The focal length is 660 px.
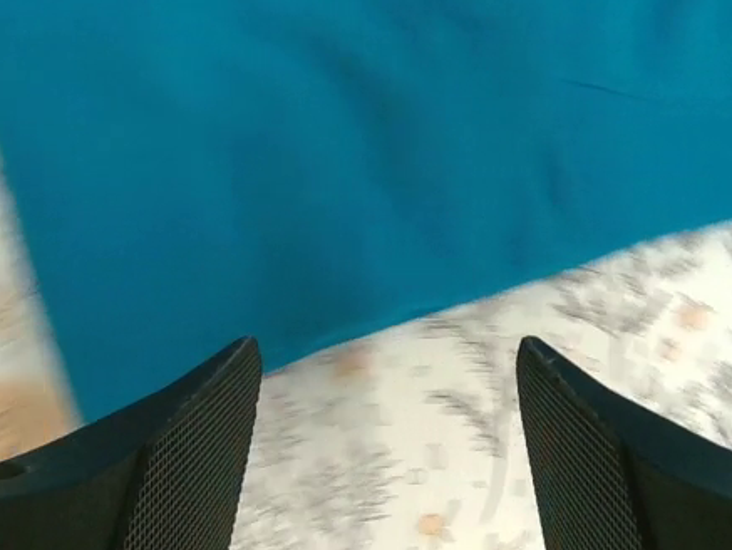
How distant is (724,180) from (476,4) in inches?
5.39

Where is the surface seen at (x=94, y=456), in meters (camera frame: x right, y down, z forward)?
(-0.033, 0.022, 0.082)

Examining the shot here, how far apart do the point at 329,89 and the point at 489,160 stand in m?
0.069

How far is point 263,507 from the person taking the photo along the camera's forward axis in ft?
0.821

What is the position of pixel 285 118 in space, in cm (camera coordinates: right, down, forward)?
(-2.8, -5.6, 23.4)

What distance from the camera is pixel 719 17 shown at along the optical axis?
0.276 m

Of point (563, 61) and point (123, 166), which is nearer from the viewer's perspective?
point (123, 166)

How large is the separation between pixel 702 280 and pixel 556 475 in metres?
0.221

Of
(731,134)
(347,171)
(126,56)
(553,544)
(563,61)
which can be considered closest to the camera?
(553,544)

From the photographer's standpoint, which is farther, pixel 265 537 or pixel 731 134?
pixel 731 134

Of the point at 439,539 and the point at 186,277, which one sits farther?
the point at 439,539

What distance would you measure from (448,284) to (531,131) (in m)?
0.071

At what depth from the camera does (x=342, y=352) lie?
25.3cm

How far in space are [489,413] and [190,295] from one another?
0.130 meters

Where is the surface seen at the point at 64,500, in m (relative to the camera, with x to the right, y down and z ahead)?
(-0.030, 0.022, 0.066)

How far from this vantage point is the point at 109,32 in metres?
0.217

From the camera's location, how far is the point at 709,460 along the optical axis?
78 mm

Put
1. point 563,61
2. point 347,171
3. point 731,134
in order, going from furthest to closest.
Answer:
point 731,134
point 563,61
point 347,171

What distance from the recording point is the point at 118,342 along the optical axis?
0.228 meters

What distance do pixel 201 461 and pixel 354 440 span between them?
15.4 centimetres

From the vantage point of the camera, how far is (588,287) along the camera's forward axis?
0.280 meters

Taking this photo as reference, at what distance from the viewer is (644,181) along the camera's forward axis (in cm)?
27.5

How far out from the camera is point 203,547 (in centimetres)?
11.0
